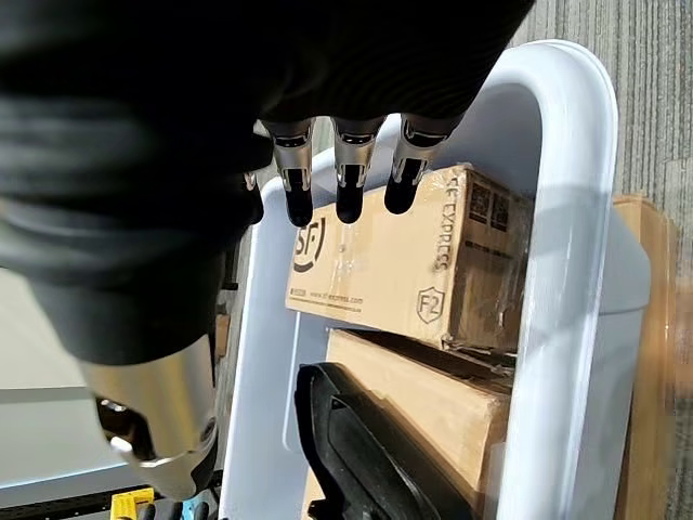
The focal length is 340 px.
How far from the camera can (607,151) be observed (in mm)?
139

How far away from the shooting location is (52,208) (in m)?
0.047

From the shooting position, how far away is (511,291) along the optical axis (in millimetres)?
271

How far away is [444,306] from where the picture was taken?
240mm

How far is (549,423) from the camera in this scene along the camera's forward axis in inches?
5.66

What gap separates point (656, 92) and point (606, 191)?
0.447m

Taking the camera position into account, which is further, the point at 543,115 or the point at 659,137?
the point at 659,137

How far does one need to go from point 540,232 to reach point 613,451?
281 millimetres

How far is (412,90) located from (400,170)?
0.061 metres

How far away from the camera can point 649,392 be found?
34.1 centimetres

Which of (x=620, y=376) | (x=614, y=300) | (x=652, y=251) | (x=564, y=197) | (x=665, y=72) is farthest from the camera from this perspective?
(x=665, y=72)

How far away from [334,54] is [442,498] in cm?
26.7

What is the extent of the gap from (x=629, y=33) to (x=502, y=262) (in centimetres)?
44.1

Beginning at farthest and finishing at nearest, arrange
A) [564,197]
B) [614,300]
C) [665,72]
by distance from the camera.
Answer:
[665,72] > [614,300] > [564,197]

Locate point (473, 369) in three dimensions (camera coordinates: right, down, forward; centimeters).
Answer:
(12.3, 8.0, 29.4)

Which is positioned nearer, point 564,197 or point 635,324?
point 564,197

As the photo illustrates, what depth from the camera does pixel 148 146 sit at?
46 millimetres

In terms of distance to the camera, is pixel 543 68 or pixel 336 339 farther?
pixel 336 339

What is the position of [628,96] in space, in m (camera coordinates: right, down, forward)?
(0.392, -0.236, 0.445)

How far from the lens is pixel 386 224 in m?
0.299

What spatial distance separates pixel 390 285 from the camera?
0.936 feet

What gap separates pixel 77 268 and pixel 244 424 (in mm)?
475

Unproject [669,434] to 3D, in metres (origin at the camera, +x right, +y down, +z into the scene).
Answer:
(0.383, 0.179, 0.379)
